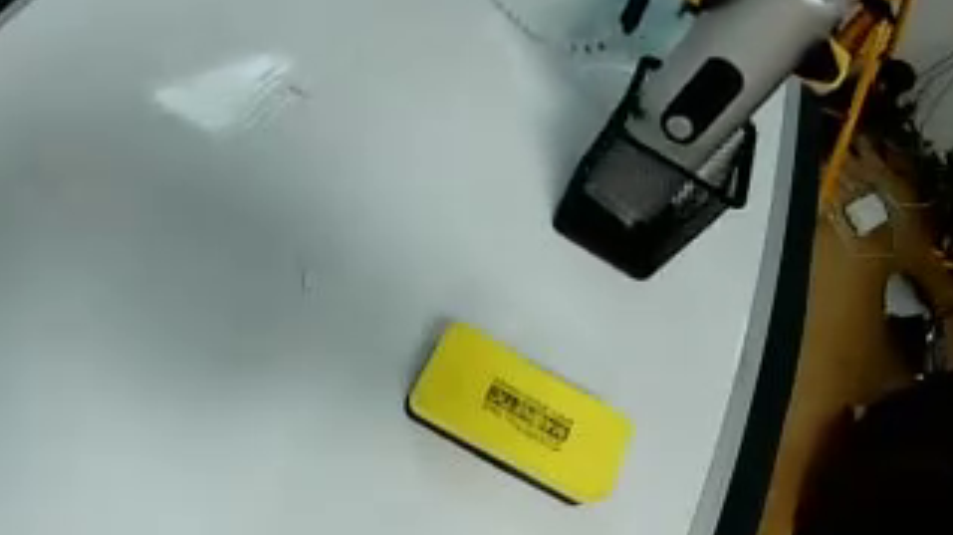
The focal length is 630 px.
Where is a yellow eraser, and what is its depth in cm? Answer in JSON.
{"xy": [476, 390], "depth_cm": 30.2}
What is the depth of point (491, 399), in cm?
30.1
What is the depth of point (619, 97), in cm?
43.3
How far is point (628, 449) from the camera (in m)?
0.336
